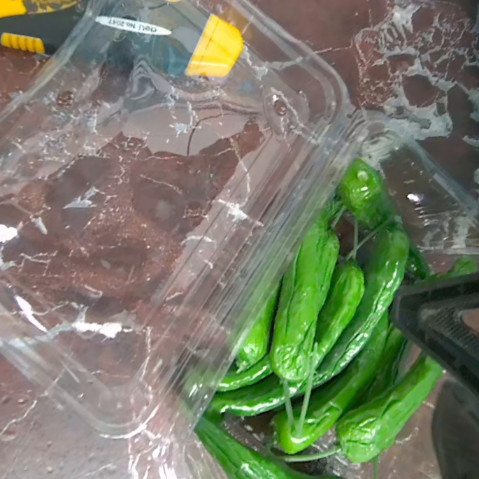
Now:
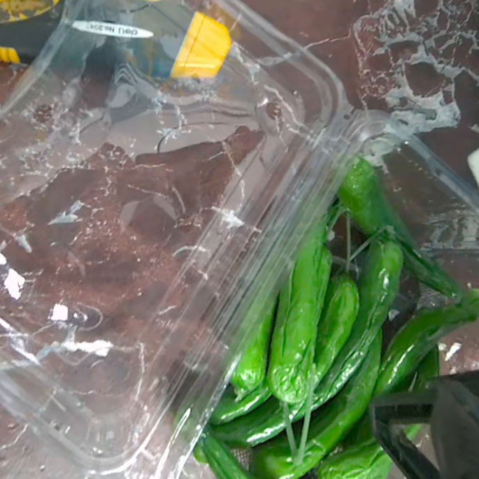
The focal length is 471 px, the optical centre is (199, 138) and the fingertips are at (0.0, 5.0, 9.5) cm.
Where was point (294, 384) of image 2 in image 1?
[295, 363]
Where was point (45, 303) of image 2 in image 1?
[58, 284]
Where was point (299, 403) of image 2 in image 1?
[300, 381]
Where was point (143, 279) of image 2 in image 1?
[151, 265]
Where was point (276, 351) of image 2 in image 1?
[279, 331]
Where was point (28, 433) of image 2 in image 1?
[39, 406]
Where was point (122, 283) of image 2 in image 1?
[131, 268]
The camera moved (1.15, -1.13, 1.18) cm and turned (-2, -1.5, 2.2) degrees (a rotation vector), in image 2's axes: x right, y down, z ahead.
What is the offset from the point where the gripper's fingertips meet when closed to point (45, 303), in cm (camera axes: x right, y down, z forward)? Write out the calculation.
In image 1: (58, 284)
Lens distortion: small
Corrected for the turn = (58, 284) rotated by (2, 1.5, -2.2) degrees = (78, 270)
Shift in x = 78 − 45 = 33 px
Pixels from centre = 78 − 199 = -121 px
Depth = (focal length × move right − pixels from centre × move ahead) ÷ shift = (471 × 1.15 − (-121) × 1.18) ÷ 33 = (541.65 − (-142.78)) ÷ 33 = 684.43 ÷ 33 = 20.7 cm
Right of the camera ≈ -6.8 cm
Down from the camera ≈ 6.8 cm
Offset = (right, down, depth) − fingertips = (-6.8, 6.8, 20.7) − (0.0, 5.0, 9.5) = (-6.8, 1.8, 11.2) cm
Between the fingers? no
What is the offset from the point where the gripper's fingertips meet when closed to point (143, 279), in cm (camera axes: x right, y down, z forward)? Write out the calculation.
In image 1: (151, 265)
Lens distortion: small
Corrected for the turn = (151, 265) rotated by (2, 1.5, -2.2) degrees = (168, 249)
Shift in y = 249 − 279 = -30 px
Pixels from centre = 249 − 138 = 111 px
Depth = (focal length × move down − pixels from centre × move ahead) ÷ shift = (471 × (-1.13) − 111 × 1.18) ÷ (-30) = (-532.23 − 130.98) ÷ (-30) = -663.21 ÷ (-30) = 22.1 cm
Right of the camera ≈ -2.6 cm
Down from the camera ≈ 6.2 cm
Offset = (right, down, depth) − fingertips = (-2.6, 6.2, 22.1) − (0.0, 5.0, 9.5) = (-2.6, 1.2, 12.6) cm
Between the fingers? no
